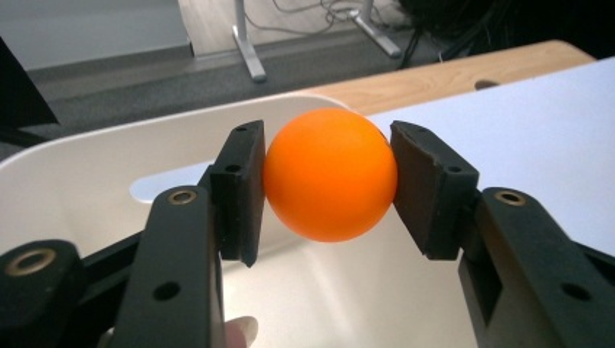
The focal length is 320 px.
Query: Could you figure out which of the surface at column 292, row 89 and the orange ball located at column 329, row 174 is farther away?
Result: The surface at column 292, row 89
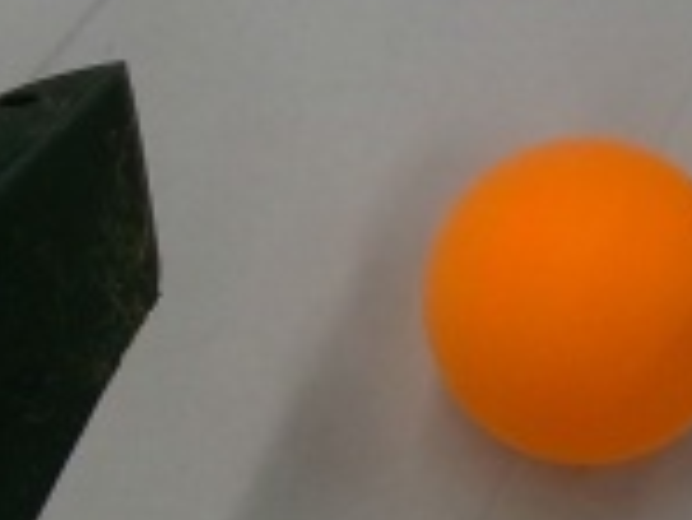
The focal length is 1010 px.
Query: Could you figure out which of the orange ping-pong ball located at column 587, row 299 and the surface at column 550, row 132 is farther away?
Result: The surface at column 550, row 132
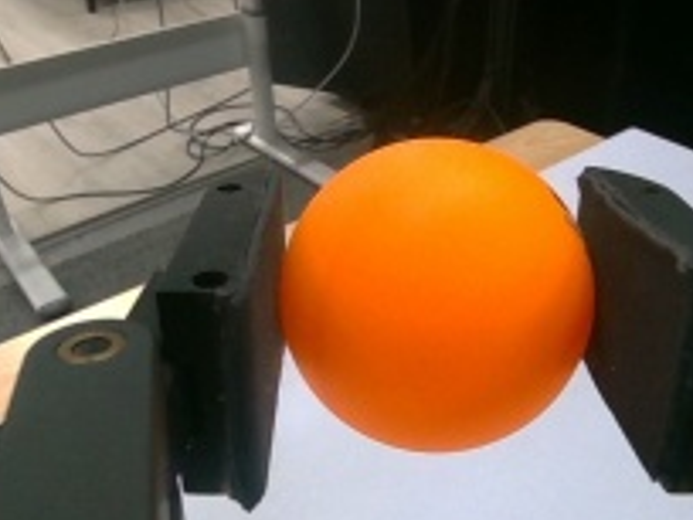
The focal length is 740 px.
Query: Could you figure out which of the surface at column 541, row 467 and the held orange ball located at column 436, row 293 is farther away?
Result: The surface at column 541, row 467
